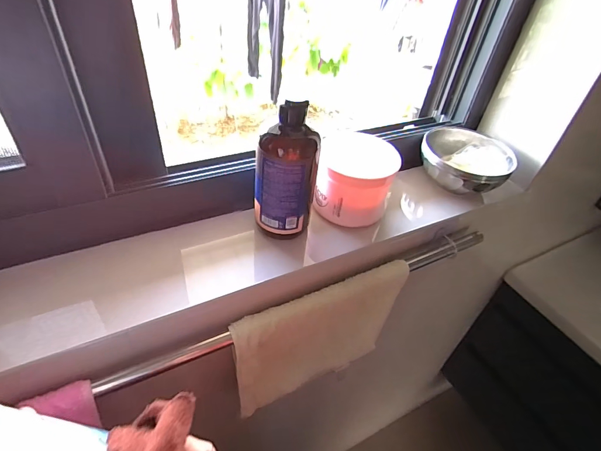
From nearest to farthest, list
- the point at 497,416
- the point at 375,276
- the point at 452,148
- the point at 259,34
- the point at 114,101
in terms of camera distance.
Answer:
the point at 114,101
the point at 375,276
the point at 452,148
the point at 497,416
the point at 259,34

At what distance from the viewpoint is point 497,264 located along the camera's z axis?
0.840m

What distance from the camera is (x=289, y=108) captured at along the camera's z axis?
0.362m

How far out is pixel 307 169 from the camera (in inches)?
15.47

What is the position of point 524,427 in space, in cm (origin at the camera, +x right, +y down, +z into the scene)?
(57.3, 51.9, 93.9)

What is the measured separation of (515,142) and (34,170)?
2.211ft

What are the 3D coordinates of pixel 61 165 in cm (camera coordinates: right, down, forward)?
(-23.4, -5.9, 36.0)

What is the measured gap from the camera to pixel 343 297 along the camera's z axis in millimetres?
461

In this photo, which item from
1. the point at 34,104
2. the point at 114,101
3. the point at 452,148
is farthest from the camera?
the point at 452,148

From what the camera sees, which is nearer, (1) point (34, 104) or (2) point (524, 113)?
(1) point (34, 104)

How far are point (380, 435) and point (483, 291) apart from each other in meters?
0.737

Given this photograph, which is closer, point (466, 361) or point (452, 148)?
point (452, 148)

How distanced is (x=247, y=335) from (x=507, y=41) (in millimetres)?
534

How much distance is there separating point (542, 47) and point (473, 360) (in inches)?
31.49

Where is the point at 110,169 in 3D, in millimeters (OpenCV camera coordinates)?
(-222, -65, 428)

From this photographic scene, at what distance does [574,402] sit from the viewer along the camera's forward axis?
78.6 centimetres

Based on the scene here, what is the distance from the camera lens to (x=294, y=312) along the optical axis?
0.422 m

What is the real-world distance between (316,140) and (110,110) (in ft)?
0.744

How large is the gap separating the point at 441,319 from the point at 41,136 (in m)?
0.994

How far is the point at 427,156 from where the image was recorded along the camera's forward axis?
548mm

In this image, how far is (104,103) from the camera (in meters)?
0.392

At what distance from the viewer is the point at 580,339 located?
70.4 cm
